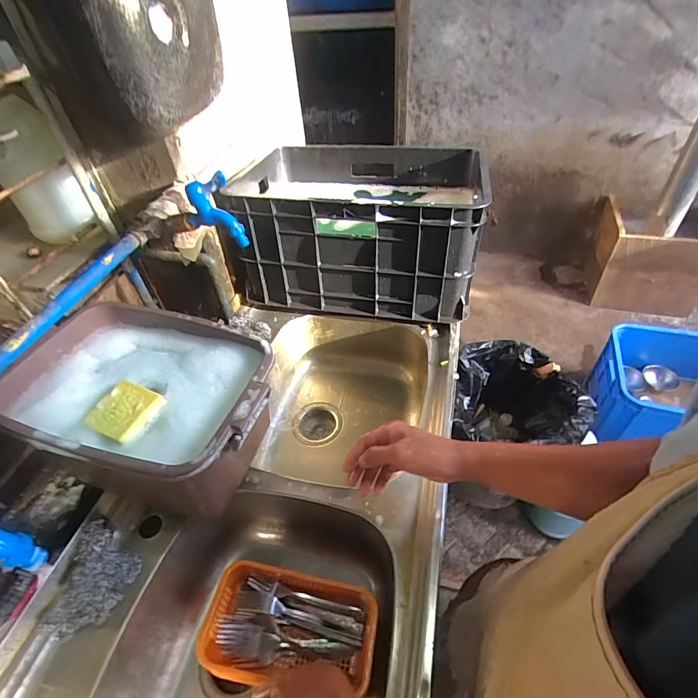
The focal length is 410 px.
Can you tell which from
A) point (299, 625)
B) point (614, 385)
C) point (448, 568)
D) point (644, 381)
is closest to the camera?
point (299, 625)

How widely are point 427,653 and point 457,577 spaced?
0.694m

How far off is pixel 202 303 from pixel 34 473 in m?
0.428

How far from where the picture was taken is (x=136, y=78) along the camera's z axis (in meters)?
0.546

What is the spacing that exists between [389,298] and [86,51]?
1.943 feet

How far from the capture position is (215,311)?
0.934m

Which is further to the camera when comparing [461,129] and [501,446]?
[461,129]

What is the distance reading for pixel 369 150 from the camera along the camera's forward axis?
960 mm

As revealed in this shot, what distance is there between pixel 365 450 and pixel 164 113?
0.563 m

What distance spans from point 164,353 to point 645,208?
2.110 m

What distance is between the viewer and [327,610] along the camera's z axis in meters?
0.583

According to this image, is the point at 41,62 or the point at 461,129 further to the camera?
the point at 461,129

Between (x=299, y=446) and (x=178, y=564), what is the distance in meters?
0.311

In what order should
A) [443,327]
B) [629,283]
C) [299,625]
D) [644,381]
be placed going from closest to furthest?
[299,625]
[443,327]
[644,381]
[629,283]

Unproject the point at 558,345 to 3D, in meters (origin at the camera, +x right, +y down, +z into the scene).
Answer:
(0.883, -0.013, 1.722)

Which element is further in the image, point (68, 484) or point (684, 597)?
point (68, 484)

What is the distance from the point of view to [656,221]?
176.9cm

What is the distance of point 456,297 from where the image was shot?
0.808 metres

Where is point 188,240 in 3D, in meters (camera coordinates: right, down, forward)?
(-0.271, -0.183, 0.686)

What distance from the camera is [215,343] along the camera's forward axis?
625 mm

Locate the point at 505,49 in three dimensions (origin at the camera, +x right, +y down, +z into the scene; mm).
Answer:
(623, -1197, 1628)

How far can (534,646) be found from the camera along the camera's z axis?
29.2 centimetres

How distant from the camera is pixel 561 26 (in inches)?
64.00
